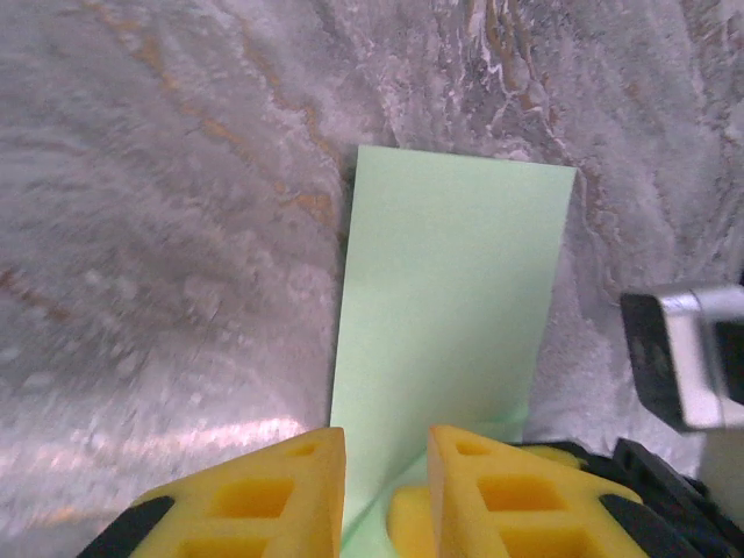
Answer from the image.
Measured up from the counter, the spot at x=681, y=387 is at 5.9 cm.
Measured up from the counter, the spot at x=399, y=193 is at 0.0 cm.
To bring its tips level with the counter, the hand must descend 4.0 cm.
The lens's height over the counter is 10.1 cm.
